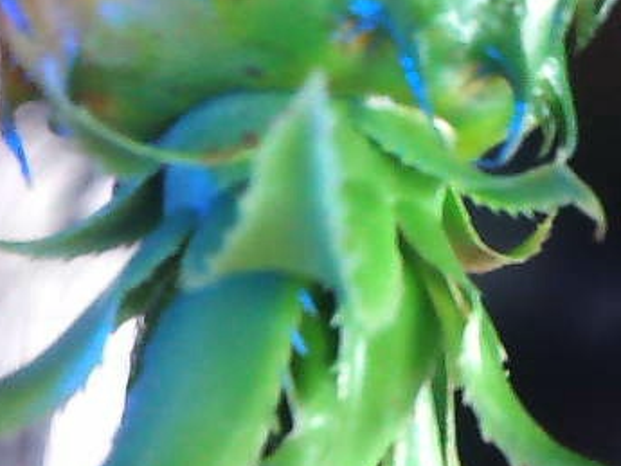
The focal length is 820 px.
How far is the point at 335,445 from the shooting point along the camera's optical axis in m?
0.09

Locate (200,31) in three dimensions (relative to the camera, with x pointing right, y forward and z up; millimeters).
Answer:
(-14, 104, 26)

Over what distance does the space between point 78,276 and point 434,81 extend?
363mm

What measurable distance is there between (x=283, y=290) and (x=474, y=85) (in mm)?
38

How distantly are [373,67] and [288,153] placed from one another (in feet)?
0.06

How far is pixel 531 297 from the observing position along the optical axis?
12.58 inches

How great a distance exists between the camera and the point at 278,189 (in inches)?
3.70

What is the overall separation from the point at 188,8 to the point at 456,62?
3.5 centimetres

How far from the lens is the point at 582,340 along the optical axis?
0.31 m

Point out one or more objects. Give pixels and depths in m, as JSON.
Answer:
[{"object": "pineapple", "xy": [310, 6], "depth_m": 0.100}]

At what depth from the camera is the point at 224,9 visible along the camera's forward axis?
0.336 ft

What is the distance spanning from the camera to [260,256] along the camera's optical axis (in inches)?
3.71

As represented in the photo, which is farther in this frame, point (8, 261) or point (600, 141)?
point (8, 261)

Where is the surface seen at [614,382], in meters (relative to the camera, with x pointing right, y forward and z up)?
(0.117, 0.310, -0.057)

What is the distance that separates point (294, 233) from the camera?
9.4cm

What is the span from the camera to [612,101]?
0.29 m
